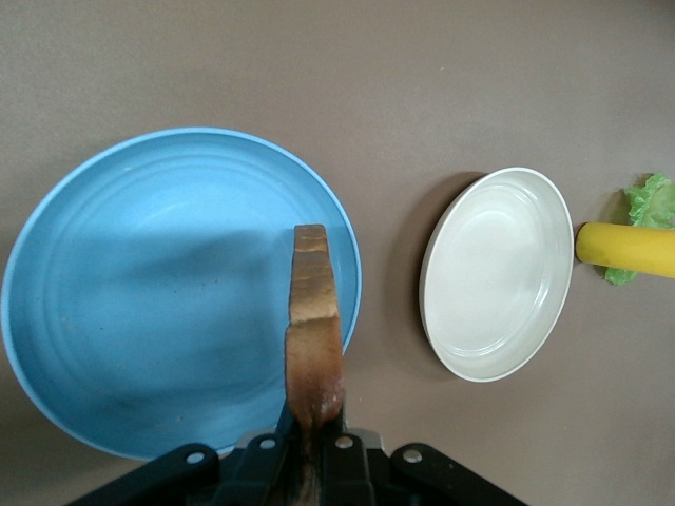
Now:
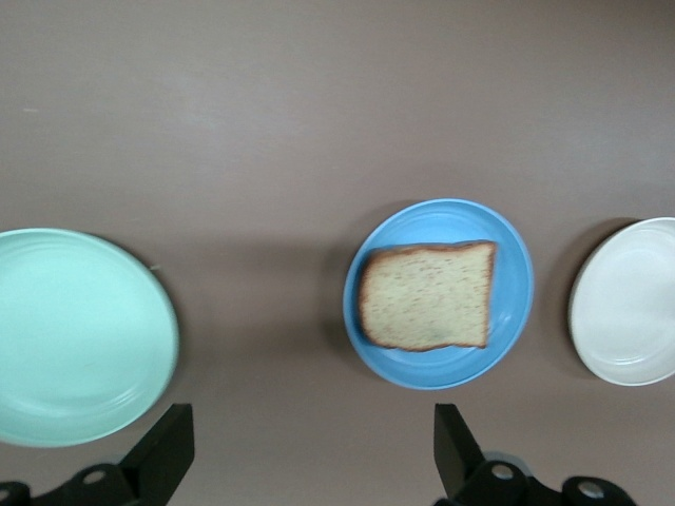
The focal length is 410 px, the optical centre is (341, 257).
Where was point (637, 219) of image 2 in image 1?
[483, 173]
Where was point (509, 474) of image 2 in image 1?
on the gripper
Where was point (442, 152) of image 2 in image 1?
[202, 66]
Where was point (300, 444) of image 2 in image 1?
out of view
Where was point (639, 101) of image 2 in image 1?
[472, 18]
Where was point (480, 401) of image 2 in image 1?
hidden
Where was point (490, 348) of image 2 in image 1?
hidden
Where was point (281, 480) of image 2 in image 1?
out of view
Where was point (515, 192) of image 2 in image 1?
[330, 137]
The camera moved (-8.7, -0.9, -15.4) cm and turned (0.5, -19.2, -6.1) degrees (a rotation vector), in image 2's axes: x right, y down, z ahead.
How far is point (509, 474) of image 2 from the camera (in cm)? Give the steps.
In image 1: it moves with the camera, so can't triangulate
Depth by eye ~ 10.1 cm
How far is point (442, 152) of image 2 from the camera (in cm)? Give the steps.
In image 1: (202, 66)
Lens distortion: small
With the camera's turn undone = (202, 66) rotated by (-0.5, 19.2, 6.1) degrees = (364, 73)
Shift in y = 73 - 152 = -79 px
Pixels from centre = 73 - 257 = -184 px
Depth = (focal length * move down - pixels from centre * move ahead) / shift = (410 * (-0.9) - (-184) * (-15.4)) / (-79) = (-369 - 2833.6) / (-79) = -3202.6 / (-79) = 40.5 cm
